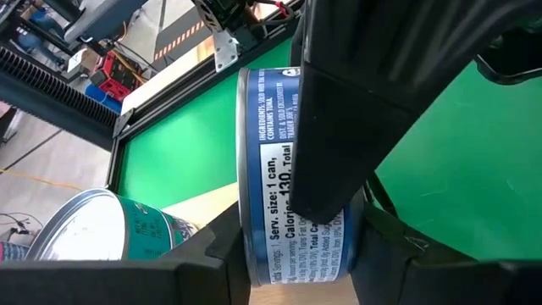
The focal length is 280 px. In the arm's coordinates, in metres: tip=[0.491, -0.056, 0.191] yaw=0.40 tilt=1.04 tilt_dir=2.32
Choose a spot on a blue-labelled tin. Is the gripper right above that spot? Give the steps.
Blue-labelled tin: at (300, 251)
Spot straight below the gripper: (298, 203)
Error right in the picture ≈ 0.008 m
Error up in the picture ≈ -0.024 m
Picture right, in the arm's axes = (cos(yaw), sin(yaw)) = (cos(0.40), sin(0.40)) = (0.921, 0.389)
Picture up, in the arm's axes = (-sin(yaw), cos(yaw)) = (-0.389, 0.921)
Move = error right × picture right + error up × picture up = 0.008 × (0.921, 0.389) + (-0.024) × (-0.389, 0.921) = (0.017, -0.019) m
New position = tip + move = (0.491, -0.056) + (0.017, -0.019) = (0.508, -0.075) m
Length of the move = √(0.017² + (-0.019)²) = 0.025 m
Lined up (within 0.02 m)? 0.025 ≥ 0.02, so no
